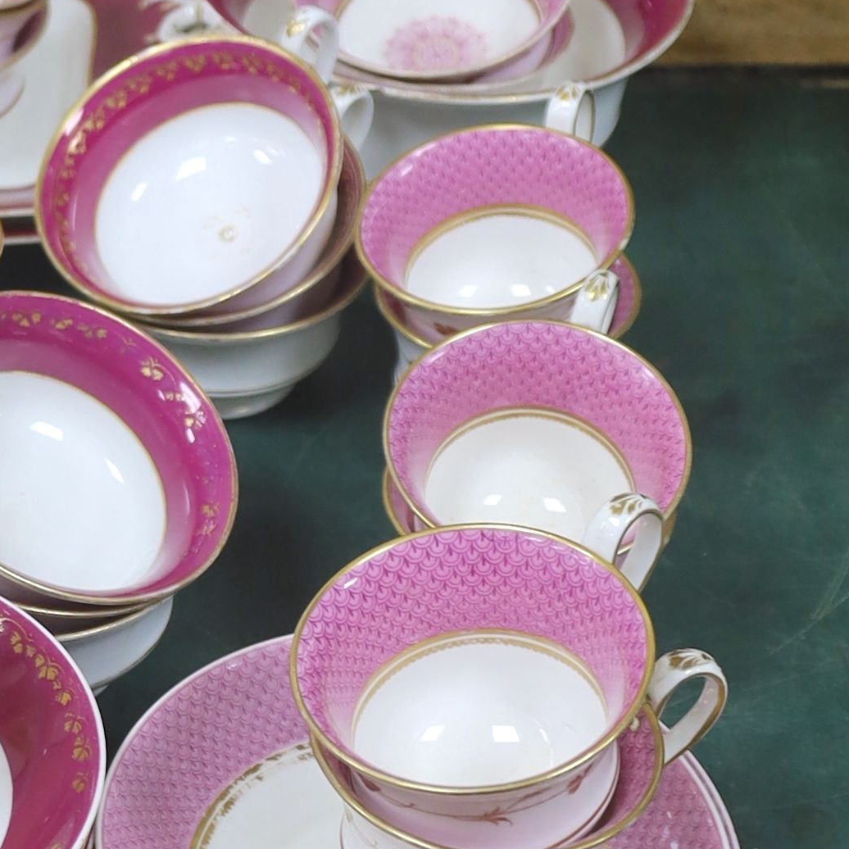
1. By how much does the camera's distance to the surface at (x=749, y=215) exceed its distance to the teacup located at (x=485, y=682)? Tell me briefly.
Depth difference is 24.2 cm.
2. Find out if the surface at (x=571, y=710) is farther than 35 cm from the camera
yep
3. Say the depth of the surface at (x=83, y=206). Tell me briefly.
I'd estimate 76.9 cm.
